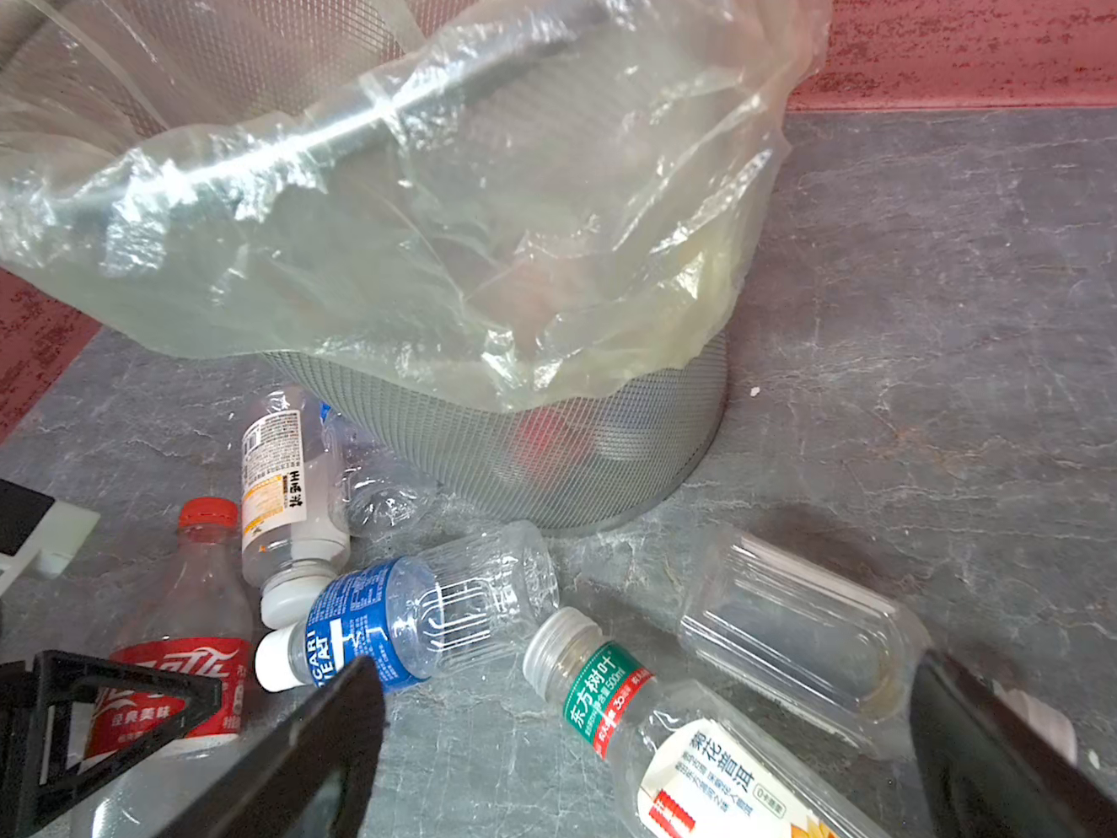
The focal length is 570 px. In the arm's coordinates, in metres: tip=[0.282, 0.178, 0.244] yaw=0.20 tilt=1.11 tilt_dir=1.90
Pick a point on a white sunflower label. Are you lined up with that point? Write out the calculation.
White sunflower label: pixel (681, 747)
Where the gripper would land if lowered straight down: (737, 753)
Error right in the image ≈ -0.023 m
Error up in the image ≈ 0.003 m
Image right, in the arm's axes = (cos(yaw), sin(yaw)) = (cos(0.20), sin(0.20)) = (0.980, 0.199)
Image up, in the arm's axes = (-sin(yaw), cos(yaw)) = (-0.199, 0.980)
Move = error right · image right + error up · image up = -0.023 · (0.980, 0.199) + 0.003 · (-0.199, 0.980) = (-0.023, -0.002) m
New position = tip + move = (0.282, 0.178) + (-0.023, -0.002) = (0.259, 0.176) m
Length of the move = √((-0.023)² + (-0.002)²) = 0.023 m
Lined up (within 0.02 m)? 0.023 ≥ 0.02, so no
